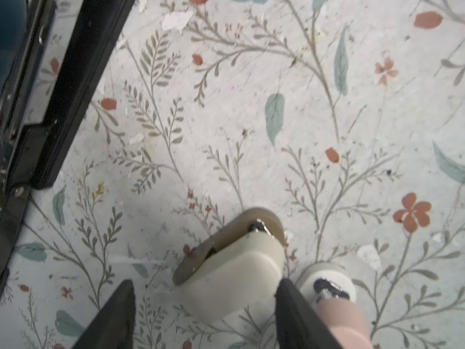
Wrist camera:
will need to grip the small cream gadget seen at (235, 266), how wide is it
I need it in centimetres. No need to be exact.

4 centimetres.

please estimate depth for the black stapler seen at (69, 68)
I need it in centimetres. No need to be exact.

15 centimetres.

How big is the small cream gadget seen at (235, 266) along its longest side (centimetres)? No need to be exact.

6 centimetres.

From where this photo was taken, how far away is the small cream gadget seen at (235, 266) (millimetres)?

122 millimetres.

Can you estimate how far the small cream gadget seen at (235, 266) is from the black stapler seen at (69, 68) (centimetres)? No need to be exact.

13 centimetres.

